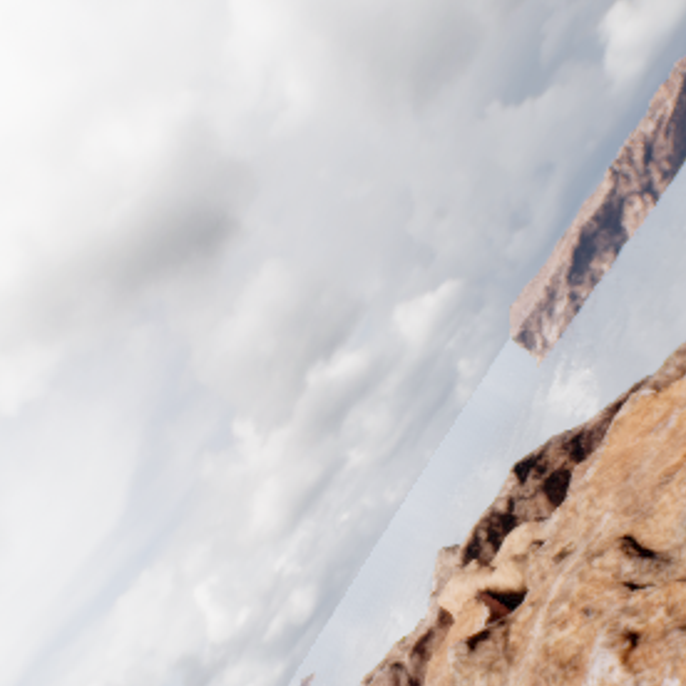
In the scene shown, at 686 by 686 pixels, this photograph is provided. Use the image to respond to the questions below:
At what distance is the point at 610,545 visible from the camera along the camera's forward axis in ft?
121

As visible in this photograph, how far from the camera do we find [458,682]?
163ft

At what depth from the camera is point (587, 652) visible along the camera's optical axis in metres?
31.9

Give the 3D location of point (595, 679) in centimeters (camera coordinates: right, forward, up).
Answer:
(946, 2867, -1275)

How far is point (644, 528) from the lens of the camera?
35.7m

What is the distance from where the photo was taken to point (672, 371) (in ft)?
215

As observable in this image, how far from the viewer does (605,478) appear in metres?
46.8

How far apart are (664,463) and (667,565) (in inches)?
400

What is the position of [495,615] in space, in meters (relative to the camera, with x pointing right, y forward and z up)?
(13.33, 67.05, -24.04)

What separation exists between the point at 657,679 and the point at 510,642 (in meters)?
23.2

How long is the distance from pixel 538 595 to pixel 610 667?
2433cm

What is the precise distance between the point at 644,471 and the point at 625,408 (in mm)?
26651

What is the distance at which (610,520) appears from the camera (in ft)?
140

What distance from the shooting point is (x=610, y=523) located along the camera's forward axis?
4238 cm

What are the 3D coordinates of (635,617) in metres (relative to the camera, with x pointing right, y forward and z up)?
(11.36, 30.24, -10.86)

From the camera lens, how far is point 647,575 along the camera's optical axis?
109 feet
